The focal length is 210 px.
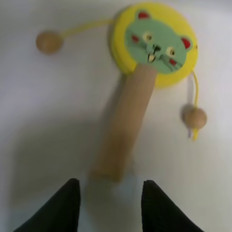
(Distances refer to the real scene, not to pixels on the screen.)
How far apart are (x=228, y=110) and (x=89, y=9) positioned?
116 millimetres

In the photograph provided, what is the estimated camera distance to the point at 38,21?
0.125m

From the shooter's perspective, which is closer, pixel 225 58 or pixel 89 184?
pixel 89 184

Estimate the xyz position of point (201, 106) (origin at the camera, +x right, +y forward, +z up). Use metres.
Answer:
(0.057, 0.144, 0.006)

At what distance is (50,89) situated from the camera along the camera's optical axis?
0.119m

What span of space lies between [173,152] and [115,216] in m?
0.052

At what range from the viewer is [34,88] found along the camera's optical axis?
117 millimetres

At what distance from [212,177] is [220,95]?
0.184 feet

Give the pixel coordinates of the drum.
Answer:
[153,42]

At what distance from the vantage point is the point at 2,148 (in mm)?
107

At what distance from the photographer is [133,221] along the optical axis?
68 millimetres

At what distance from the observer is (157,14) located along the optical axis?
137 millimetres

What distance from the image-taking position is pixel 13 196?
105 mm

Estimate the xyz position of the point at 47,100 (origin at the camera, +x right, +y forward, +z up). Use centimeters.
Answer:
(-3.9, 11.8, 0.8)

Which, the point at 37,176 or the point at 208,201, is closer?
the point at 37,176

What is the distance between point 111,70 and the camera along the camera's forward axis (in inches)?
5.16

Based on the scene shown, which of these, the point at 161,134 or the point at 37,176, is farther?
the point at 161,134

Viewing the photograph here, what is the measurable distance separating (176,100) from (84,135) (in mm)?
64
